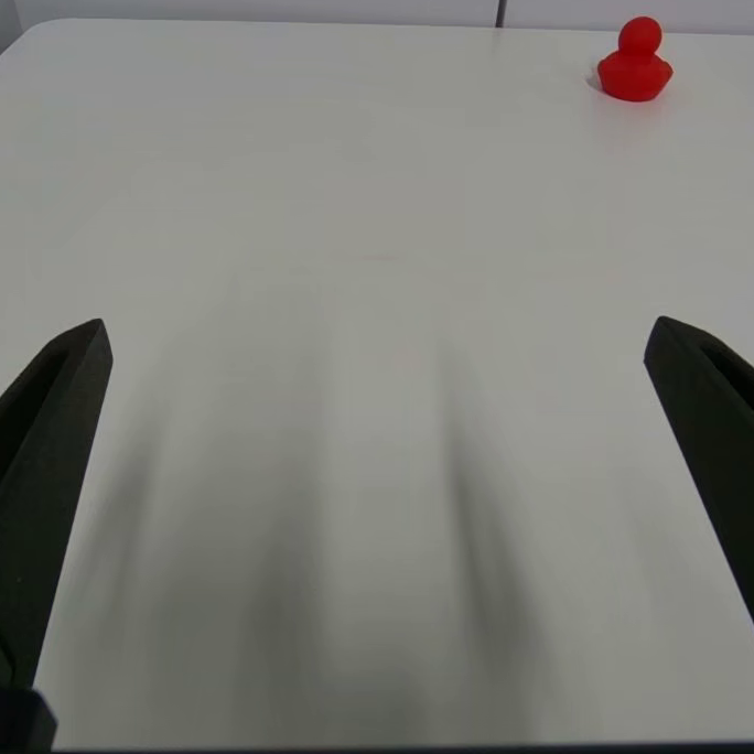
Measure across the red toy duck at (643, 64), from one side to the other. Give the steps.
Physical span ≈ 3.8 cm
Opposite edges: (619, 49), (668, 80)
Span in pixels = √((668 - 619)² + (80 - 49)²) = 58 px
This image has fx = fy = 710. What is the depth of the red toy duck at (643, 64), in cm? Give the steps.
Distance = focal length · physical span / span in pixels = 710 · 3.8 / 58 = 46.5 cm
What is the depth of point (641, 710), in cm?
17.6
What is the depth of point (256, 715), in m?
0.174
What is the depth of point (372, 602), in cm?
19.8
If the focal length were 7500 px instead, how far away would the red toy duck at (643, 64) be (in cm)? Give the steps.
Distance = focal length · physical span / span in pixels = 7500 · 3.8 / 58 = 491.4 cm
